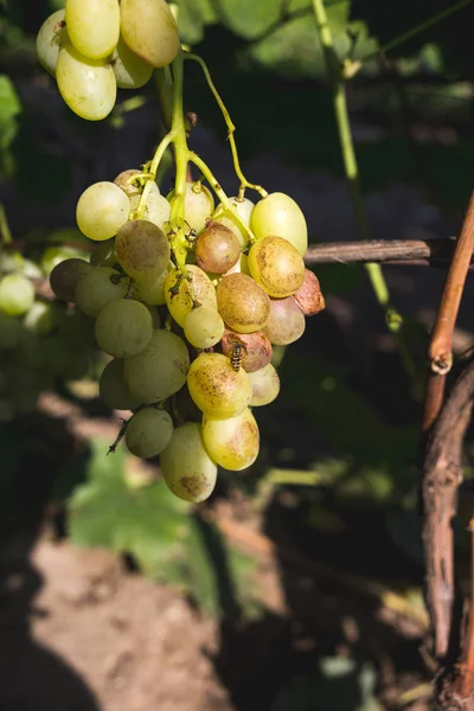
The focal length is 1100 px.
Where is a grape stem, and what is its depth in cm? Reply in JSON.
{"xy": [229, 129], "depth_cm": 35.4}
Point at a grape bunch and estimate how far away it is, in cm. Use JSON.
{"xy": [191, 319], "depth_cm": 34.5}
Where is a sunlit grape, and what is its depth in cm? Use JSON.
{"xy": [189, 465], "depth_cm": 37.2}
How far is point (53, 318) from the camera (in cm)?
49.6
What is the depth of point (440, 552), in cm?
43.9
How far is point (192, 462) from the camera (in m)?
0.372
